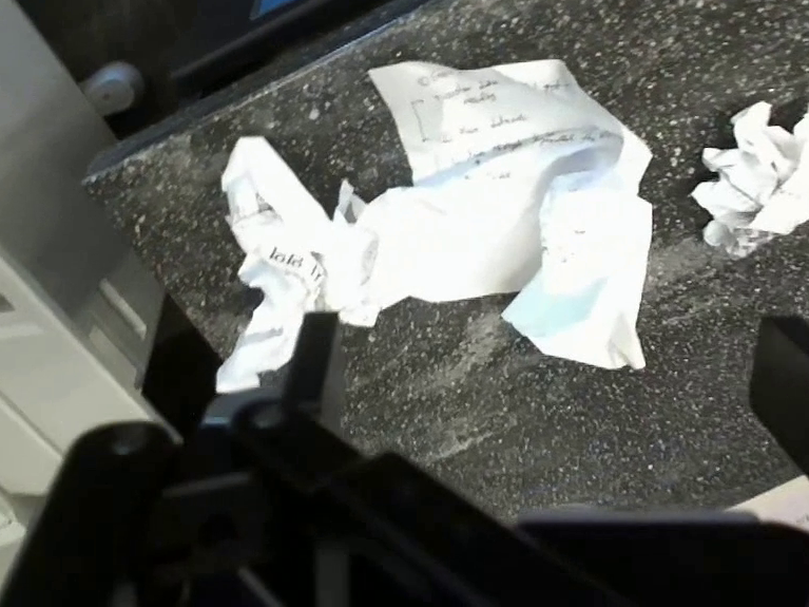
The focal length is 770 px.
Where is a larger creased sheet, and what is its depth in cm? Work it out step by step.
Pixel: (464, 238)
Endpoints: (372, 202), (649, 217)
Size in the image = √((649 - 372)² + (217 - 202)²) = 277 px
Real size ≈ 13.5 cm
Distance = focal length × real size / size in the image = 770 × 13.5 / 277 = 37.5 cm
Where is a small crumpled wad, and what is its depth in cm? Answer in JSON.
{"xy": [770, 184], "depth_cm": 42.9}
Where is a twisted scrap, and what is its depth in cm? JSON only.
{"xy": [289, 253], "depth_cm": 37.4}
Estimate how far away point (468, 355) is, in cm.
50.1
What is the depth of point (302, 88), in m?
0.40
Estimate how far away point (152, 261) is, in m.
0.44
